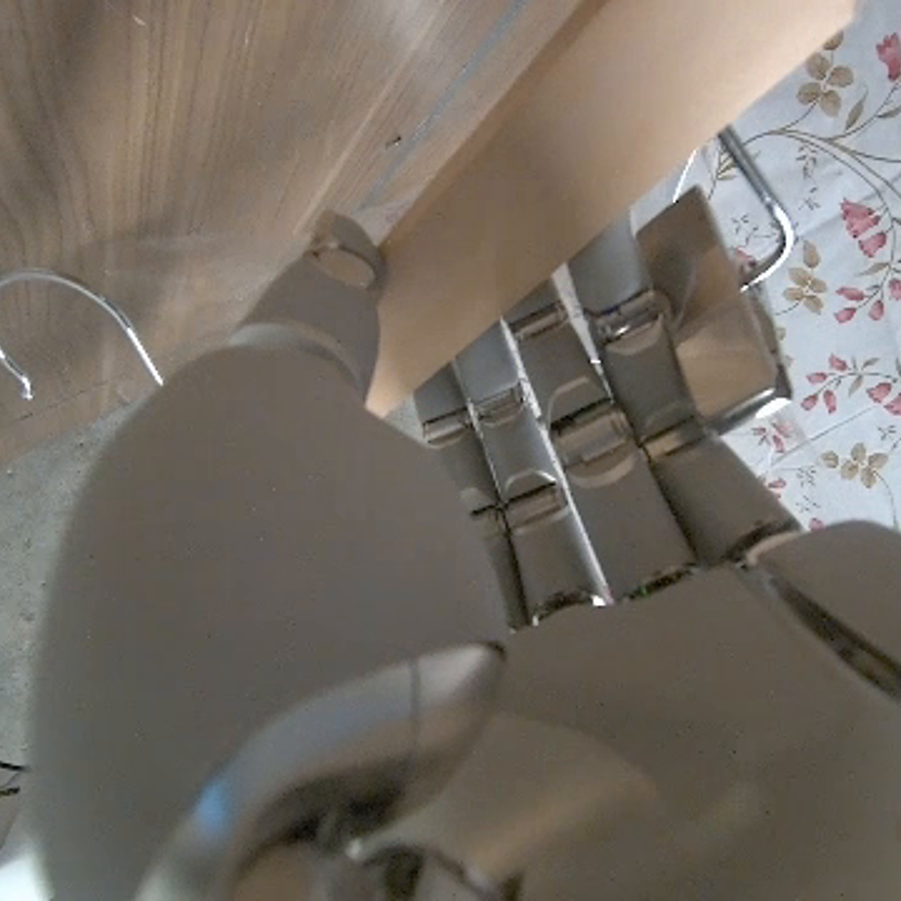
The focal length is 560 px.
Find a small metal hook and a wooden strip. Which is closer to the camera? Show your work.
Small metal hook: pixel (13, 276), depth ≈ 32.3 cm
Wooden strip: pixel (654, 66), depth ≈ 9.1 cm
Comparison: 9.1 < 32.3
Answer: wooden strip
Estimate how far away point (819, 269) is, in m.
0.583
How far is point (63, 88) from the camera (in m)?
0.215
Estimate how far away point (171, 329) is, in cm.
60.7
